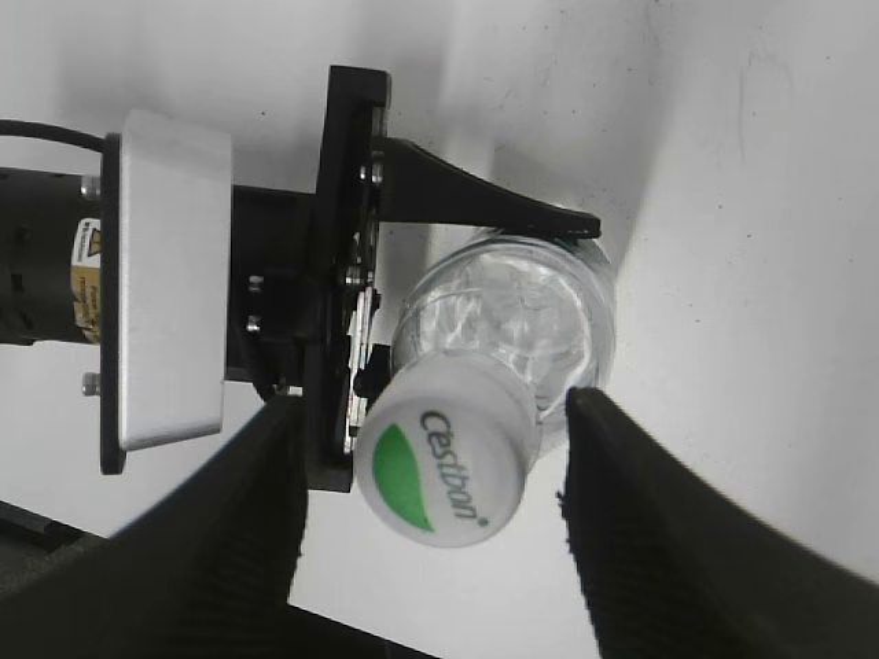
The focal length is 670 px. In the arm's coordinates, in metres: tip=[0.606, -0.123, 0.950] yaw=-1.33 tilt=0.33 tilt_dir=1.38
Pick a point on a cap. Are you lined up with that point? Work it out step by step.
Cap: pixel (442, 468)
Where the gripper would land: (436, 445)
Offset right in the image ≈ 0.003 m
Offset up in the image ≈ -0.002 m
Image right, in the arm's axes = (cos(yaw), sin(yaw)) = (cos(-1.33), sin(-1.33)) = (0.238, -0.971)
Image up, in the arm's axes = (-sin(yaw), cos(yaw)) = (0.971, 0.238)
Move = offset right × image right + offset up × image up = 0.003 × (0.238, -0.971) + (-0.002) × (0.971, 0.238) = (-0.001, -0.003) m
Goal = tip + move = (0.606, -0.123) + (-0.001, -0.003) = (0.605, -0.126) m
Distance to move = √((-0.001)² + (-0.003)²) = 0.003 m
Lined up (within 0.02 m)? 0.003 < 0.02, so yes
